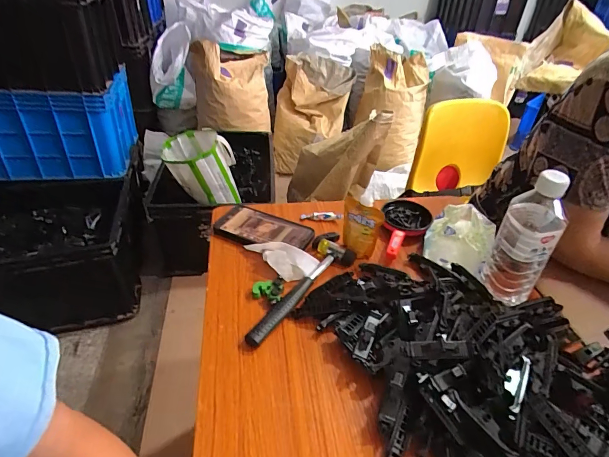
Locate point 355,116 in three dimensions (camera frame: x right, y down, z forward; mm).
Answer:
(329, -715, 2351)

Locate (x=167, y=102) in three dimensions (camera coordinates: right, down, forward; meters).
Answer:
(-0.833, -0.771, 2.340)

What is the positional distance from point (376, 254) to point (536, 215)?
0.25 meters

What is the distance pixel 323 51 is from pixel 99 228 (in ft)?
4.84

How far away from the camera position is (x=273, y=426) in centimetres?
39.2

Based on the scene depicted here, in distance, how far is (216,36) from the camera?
234.3cm

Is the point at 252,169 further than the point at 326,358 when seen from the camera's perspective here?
Yes

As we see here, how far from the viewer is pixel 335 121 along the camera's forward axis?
2083 mm

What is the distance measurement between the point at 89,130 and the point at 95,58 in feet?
0.81

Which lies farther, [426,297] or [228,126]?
[228,126]

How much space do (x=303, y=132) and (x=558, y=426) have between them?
1.85 meters

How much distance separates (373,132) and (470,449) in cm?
102.7

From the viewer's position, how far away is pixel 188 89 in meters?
2.33

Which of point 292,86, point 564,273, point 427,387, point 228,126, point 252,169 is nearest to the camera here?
point 427,387

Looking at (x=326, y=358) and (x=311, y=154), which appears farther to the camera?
(x=311, y=154)

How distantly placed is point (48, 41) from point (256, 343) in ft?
4.31

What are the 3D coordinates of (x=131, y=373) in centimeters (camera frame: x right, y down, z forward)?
(-52.5, 44.3, 117.7)

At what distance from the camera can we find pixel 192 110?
7.484ft

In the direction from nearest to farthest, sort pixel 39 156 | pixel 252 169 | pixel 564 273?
pixel 564 273
pixel 39 156
pixel 252 169

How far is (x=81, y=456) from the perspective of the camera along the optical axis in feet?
1.00

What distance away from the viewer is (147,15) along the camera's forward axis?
2270 mm

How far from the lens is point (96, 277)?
4.048ft

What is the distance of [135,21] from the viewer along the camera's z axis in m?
2.05
